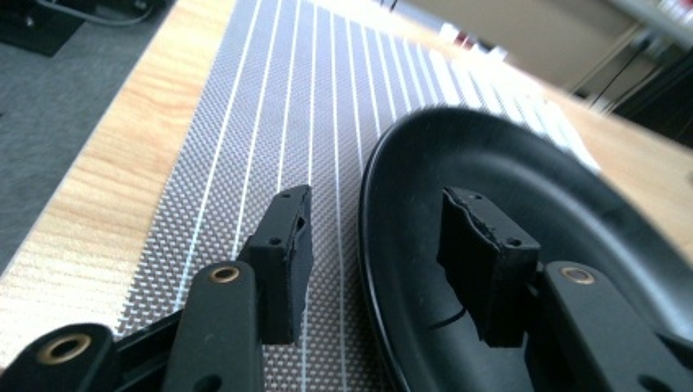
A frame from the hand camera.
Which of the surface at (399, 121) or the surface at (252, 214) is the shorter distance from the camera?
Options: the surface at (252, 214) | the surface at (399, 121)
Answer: the surface at (252, 214)
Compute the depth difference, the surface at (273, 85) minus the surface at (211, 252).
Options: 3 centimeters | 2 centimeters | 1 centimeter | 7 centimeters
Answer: 7 centimeters
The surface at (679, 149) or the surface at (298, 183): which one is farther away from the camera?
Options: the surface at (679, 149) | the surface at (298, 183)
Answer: the surface at (679, 149)
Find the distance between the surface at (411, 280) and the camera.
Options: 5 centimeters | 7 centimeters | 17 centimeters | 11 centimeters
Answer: 11 centimeters
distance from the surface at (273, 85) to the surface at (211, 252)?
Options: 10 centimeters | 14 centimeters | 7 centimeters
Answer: 10 centimeters
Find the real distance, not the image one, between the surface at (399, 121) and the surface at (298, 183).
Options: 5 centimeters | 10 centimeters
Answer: 5 centimeters
